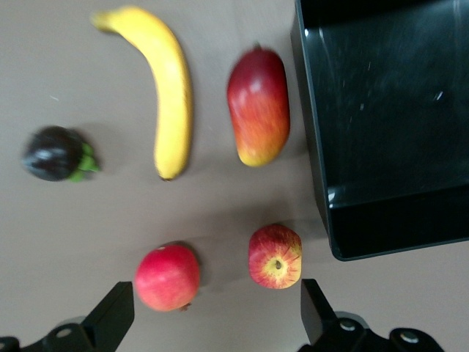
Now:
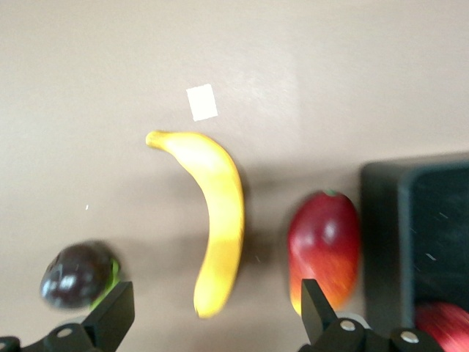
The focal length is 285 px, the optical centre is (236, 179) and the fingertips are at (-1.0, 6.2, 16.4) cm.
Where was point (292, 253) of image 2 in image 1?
[231, 106]
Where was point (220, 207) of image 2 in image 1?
[163, 71]
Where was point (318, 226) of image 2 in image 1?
[248, 74]
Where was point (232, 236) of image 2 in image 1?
[177, 96]
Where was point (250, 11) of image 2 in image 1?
out of view
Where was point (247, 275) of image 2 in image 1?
[202, 143]
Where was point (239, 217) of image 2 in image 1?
[180, 78]
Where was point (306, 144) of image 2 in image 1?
[238, 10]
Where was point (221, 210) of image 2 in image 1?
[165, 74]
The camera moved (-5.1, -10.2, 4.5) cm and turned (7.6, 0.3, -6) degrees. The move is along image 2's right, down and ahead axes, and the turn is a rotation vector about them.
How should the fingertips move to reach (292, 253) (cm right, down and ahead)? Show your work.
Same point in image 1: (231, 106)
Lens distortion: small
With the camera's turn undone = (231, 106) rotated by (-7.6, -0.3, 6) degrees = (235, 145)
Shift in y = 145 - 253 = -108 px
Pixels from centre = 145 - 179 = -34 px
Depth = (focal length * move down - pixels from centre * move ahead) / shift = (285 * (-10.2) - (-34) * 4.5) / (-108) = (-2907 - (-153)) / (-108) = -2754 / (-108) = 25.5 cm
Right of the camera = (x - centre x) * depth / focal length = (292 - 236) * 25.5 / 285 = 5.0 cm
Down from the camera = (y - centre y) * depth / focal length = (253 - 179) * 25.5 / 285 = 6.6 cm
From the fingertips = (right, down, depth) - fingertips = (5.0, 6.6, 25.5) - (-1.0, 6.2, 16.4) = (6.0, 0.4, 9.1) cm
Between the fingers? no
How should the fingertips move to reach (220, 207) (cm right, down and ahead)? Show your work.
Same point in image 1: (163, 71)
Lens distortion: small
With the camera's turn undone = (163, 71) rotated by (-7.6, -0.3, 6) degrees = (174, 106)
Shift in y = 106 - 207 = -101 px
Pixels from centre = 106 - 179 = -73 px
Depth = (focal length * move down - pixels from centre * move ahead) / shift = (285 * (-10.2) - (-73) * 4.5) / (-101) = (-2907 - (-328.5)) / (-101) = -2578.5 / (-101) = 25.5 cm
Right of the camera = (x - centre x) * depth / focal length = (220 - 236) * 25.5 / 285 = -1.4 cm
Down from the camera = (y - centre y) * depth / focal length = (207 - 179) * 25.5 / 285 = 2.5 cm
From the fingertips = (right, down, depth) - fingertips = (-1.4, 2.5, 25.5) - (-1.0, 6.2, 16.4) = (-0.4, -3.7, 9.1) cm
Between the fingers? no
